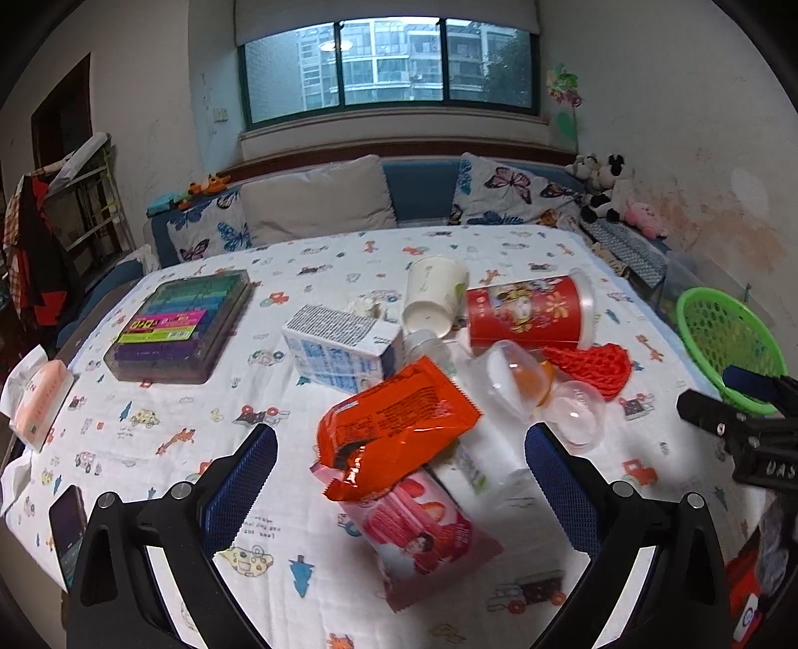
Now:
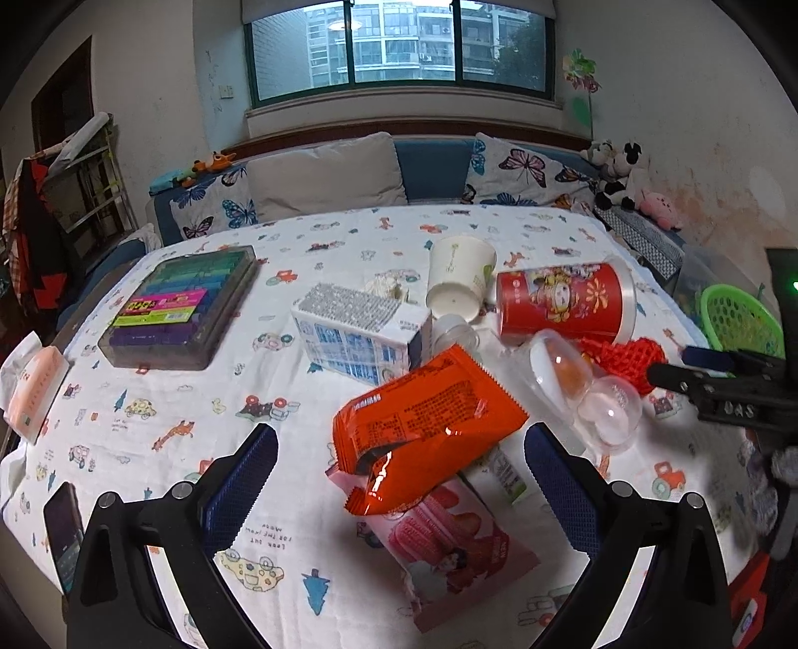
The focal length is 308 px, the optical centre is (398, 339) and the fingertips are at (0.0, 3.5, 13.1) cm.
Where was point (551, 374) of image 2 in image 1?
[510, 379]
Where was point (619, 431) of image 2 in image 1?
[583, 431]
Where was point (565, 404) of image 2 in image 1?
[524, 406]
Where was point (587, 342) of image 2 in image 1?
[549, 350]
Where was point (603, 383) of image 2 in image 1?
[566, 387]
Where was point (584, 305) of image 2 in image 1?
[544, 316]
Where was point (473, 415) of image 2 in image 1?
[434, 415]
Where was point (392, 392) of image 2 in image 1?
[367, 397]
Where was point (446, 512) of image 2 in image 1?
[413, 501]
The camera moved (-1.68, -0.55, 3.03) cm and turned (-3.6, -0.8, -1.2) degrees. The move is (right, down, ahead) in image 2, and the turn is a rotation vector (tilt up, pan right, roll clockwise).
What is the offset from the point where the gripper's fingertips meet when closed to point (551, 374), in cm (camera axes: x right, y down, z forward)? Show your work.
Same point in image 1: (510, 379)
Lens distortion: too large to triangulate
Depth by eye ≈ 17.2 cm
Right of the camera ≈ 9.4 cm
Down from the camera ≈ 2.1 cm
From the fingertips = (right, down, depth) - fingertips = (9.4, 2.1, 17.2) - (0.0, 3.5, 13.1) = (9.4, -1.4, 4.1) cm
Between the fingers? no
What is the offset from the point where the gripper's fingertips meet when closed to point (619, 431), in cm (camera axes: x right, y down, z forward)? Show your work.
Same point in image 1: (583, 431)
Lens distortion: too large to triangulate
Depth by eye ≈ 18.9 cm
Right of the camera ≈ 17.4 cm
Down from the camera ≈ 7.2 cm
From the fingertips = (right, down, depth) - fingertips = (17.4, 7.2, 18.9) - (0.0, 3.5, 13.1) = (17.4, 3.7, 5.8) cm
Between the fingers? no
